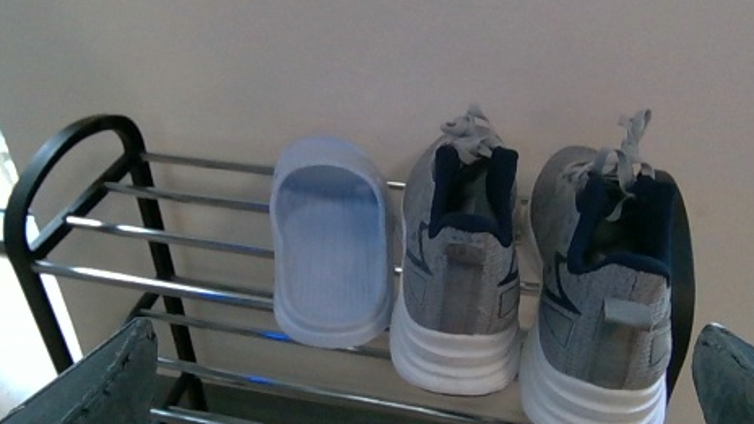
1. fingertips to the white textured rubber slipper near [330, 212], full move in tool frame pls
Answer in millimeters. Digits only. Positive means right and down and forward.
-40, 184, 338
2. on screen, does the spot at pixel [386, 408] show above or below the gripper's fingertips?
Below
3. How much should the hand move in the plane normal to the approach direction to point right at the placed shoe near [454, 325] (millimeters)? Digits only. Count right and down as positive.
40, 188
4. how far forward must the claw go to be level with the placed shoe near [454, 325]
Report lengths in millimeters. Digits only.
217
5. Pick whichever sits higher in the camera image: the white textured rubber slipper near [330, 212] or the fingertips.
The white textured rubber slipper near [330, 212]
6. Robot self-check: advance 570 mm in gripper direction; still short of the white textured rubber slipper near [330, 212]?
No
